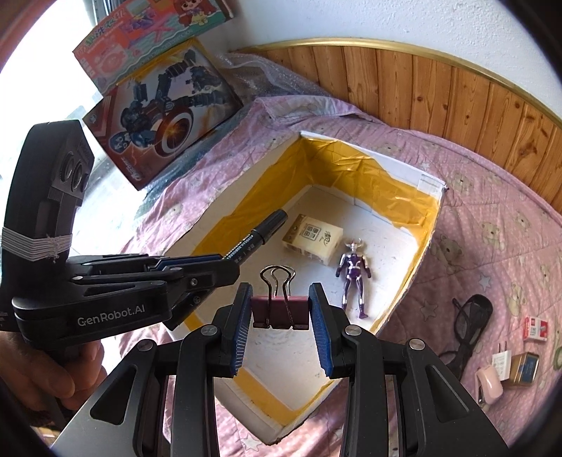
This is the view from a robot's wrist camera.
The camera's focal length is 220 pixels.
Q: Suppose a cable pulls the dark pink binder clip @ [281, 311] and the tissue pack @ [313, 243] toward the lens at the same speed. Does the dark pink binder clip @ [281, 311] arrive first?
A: yes
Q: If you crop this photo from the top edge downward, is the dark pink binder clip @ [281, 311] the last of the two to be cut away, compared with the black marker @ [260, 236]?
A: yes
